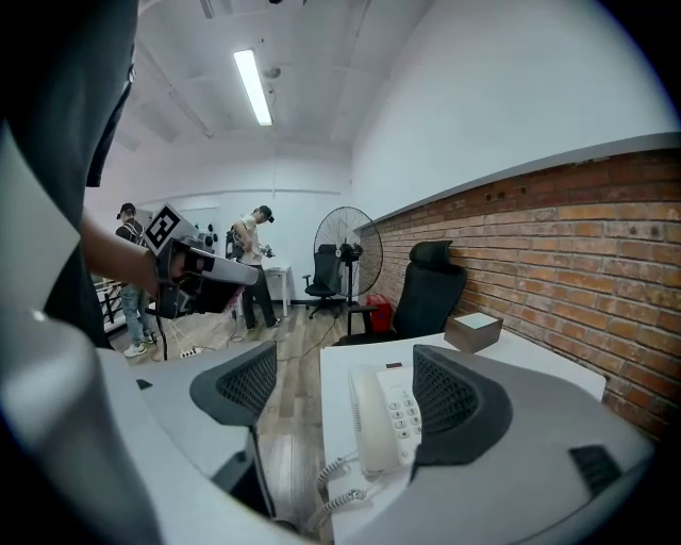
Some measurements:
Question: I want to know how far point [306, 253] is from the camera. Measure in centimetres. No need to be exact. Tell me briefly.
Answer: The range from the camera to point [306, 253] is 291 cm.

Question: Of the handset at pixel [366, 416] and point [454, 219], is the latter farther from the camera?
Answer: yep

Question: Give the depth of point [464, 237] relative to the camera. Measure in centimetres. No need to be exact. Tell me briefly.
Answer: The camera is separated from point [464, 237] by 80 cm.

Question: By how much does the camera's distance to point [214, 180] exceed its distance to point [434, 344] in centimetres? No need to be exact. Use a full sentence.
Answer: The additional distance from the camera to point [214, 180], beyond point [434, 344], is 194 cm.

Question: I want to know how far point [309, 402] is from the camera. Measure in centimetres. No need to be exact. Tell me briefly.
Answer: The image puts point [309, 402] at a depth of 97 cm.

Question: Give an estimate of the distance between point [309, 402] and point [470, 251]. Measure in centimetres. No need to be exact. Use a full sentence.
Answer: The actual distance between point [309, 402] and point [470, 251] is close to 144 cm.

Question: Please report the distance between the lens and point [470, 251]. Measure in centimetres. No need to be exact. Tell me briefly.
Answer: Point [470, 251] appears at a camera distance of 76 cm.

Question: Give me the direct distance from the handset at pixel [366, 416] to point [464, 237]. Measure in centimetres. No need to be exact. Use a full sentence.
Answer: The distance of the handset at pixel [366, 416] from point [464, 237] is about 98 cm.

